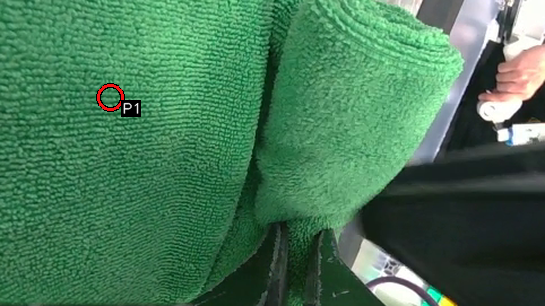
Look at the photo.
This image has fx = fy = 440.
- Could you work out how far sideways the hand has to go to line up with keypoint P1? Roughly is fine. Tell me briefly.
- Roughly 3 centimetres left.
